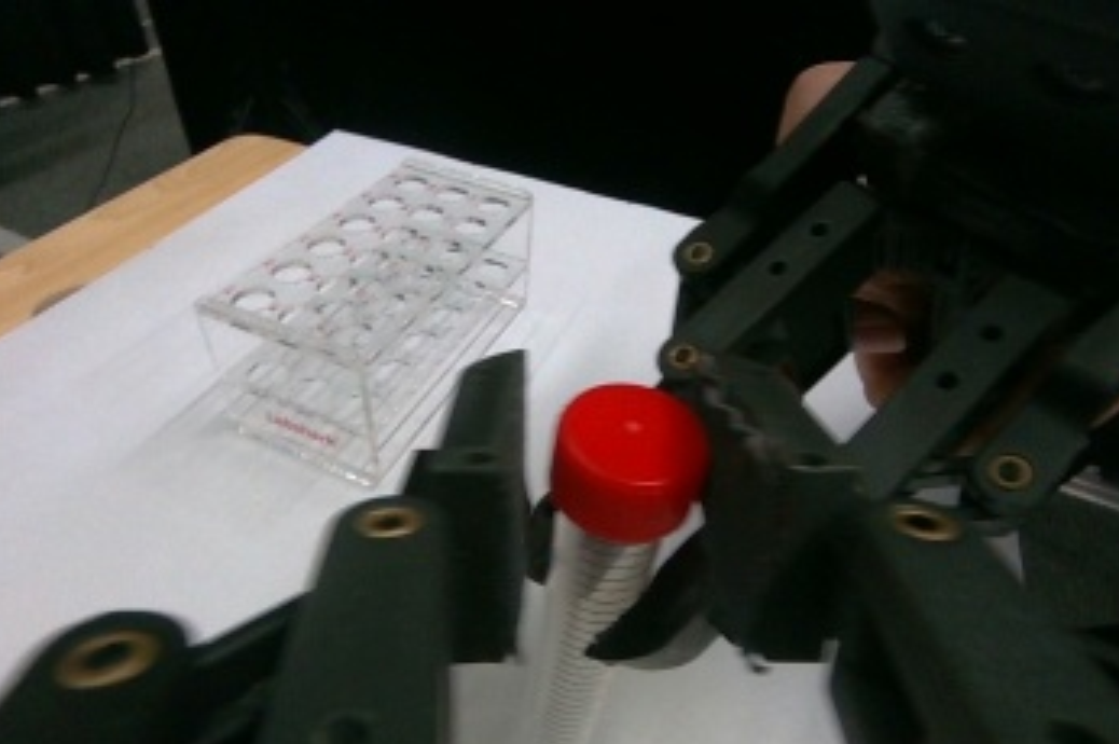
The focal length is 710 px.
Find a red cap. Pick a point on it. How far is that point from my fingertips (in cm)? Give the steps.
Where the fingertips would meet: pixel (606, 436), depth ≈ 11.4 cm
Red cap: pixel (629, 460), depth ≈ 9.4 cm
Ahead = object depth - fingertip depth = 9.4 - 11.4 = -2.0 cm
Right of the fingertips ≈ 0.1 cm
Down from the fingertips ≈ 0.2 cm
Straight-line distance = √(ahead² + right² + down²) = √((-2.0)² + 0.1² + 0.2²) = 2.0 cm
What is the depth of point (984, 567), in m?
0.063
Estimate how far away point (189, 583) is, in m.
0.268
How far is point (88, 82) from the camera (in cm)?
213.0
